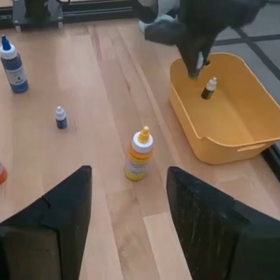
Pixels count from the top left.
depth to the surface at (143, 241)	359 mm.
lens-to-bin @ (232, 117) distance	512 mm.
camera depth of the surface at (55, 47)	580 mm.
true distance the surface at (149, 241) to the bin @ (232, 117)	290 mm.
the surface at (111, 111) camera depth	488 mm.
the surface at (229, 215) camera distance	67 mm.
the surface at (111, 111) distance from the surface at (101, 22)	312 mm.
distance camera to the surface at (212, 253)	73 mm.
